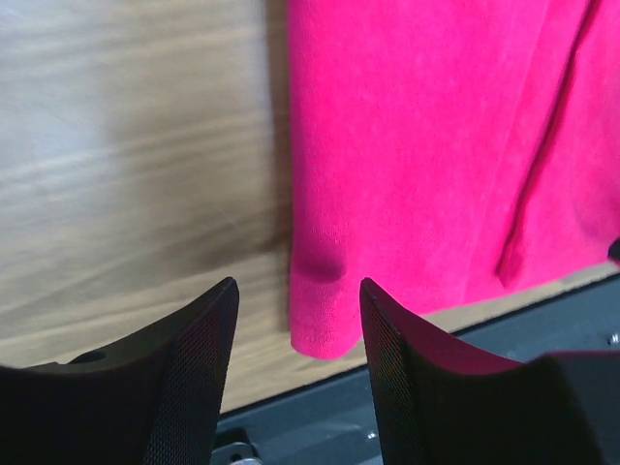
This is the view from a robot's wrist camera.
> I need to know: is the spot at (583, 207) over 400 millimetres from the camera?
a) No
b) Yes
a
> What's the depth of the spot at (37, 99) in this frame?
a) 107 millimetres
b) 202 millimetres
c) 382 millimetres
a
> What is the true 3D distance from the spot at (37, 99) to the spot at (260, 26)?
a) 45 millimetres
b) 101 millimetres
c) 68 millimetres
c
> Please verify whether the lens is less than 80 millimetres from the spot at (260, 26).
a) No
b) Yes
a
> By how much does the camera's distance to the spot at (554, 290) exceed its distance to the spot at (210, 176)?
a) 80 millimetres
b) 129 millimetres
b
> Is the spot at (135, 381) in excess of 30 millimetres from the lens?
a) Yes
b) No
a
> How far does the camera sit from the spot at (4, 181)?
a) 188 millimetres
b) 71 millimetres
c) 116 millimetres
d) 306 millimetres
c
